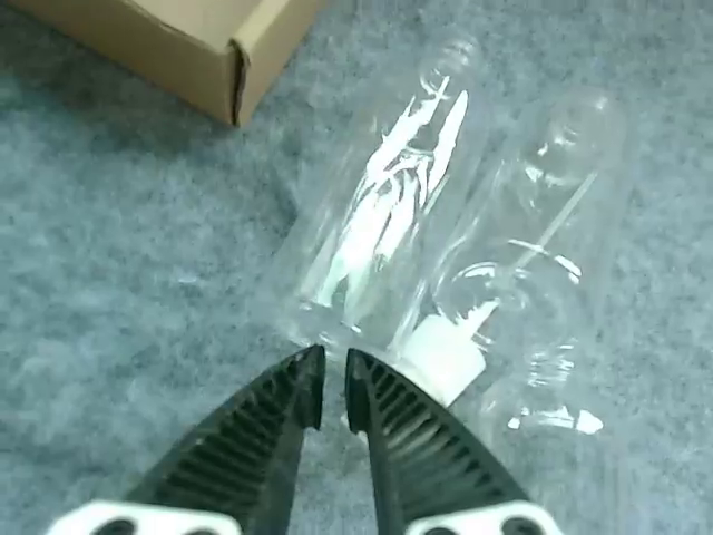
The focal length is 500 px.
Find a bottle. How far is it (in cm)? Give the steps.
Location: (352, 262)
Opposite edges: (329, 161), (453, 225)
Size in pixels = sqrt((453 - 329)^2 + (225 - 161)^2) = 140 px
Actual size ≈ 4.6 cm
Depth = focal length * actual size / size in pixels = 500 * 4.6 / 140 = 16.4 cm
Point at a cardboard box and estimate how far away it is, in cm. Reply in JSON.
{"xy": [216, 52], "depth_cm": 12.9}
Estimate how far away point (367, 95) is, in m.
0.173
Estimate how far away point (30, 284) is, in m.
0.129
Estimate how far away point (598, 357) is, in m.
0.168
